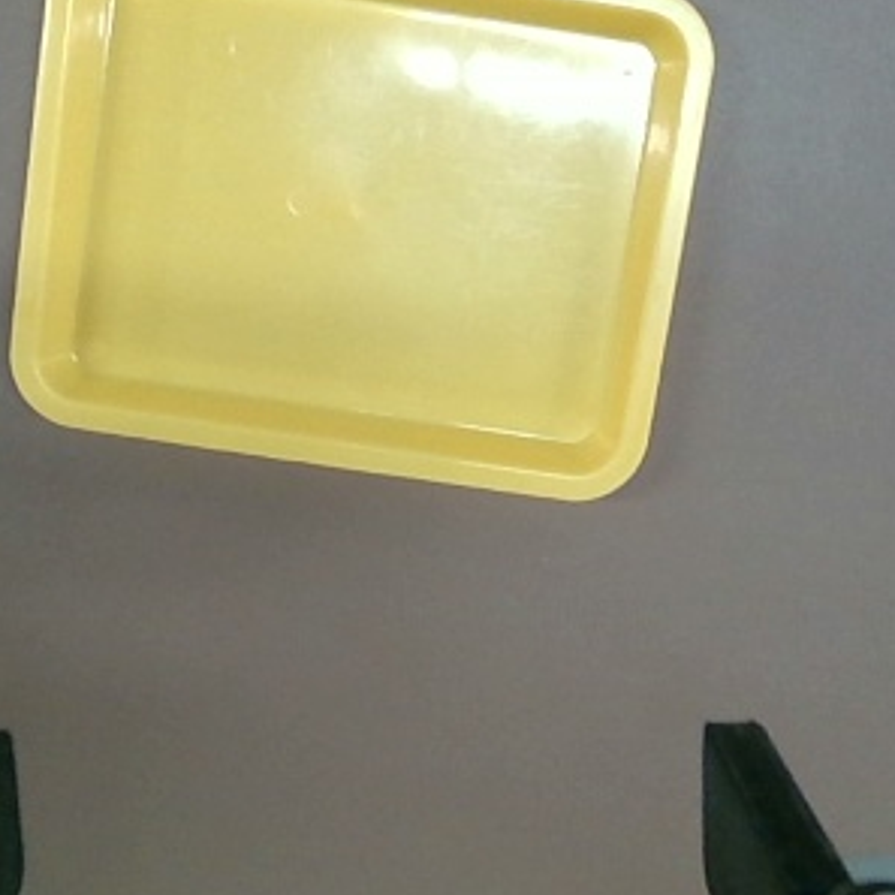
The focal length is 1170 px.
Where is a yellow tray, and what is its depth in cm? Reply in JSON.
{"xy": [360, 194], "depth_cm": 61.3}
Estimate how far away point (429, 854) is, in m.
0.66
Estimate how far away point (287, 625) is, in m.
0.64
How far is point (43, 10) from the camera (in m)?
0.60
